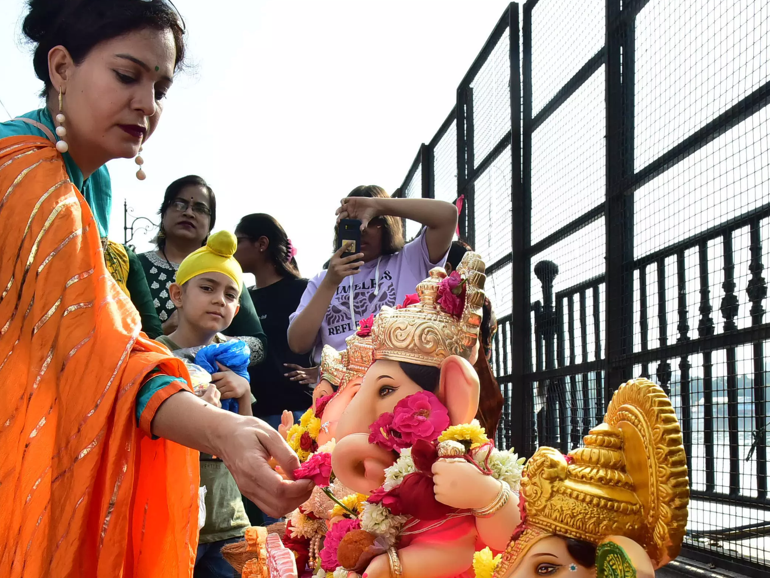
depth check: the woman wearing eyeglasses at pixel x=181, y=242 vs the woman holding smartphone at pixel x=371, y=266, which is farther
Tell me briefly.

the woman wearing eyeglasses

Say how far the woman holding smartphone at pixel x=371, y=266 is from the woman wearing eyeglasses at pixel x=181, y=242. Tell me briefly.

~0.72 meters

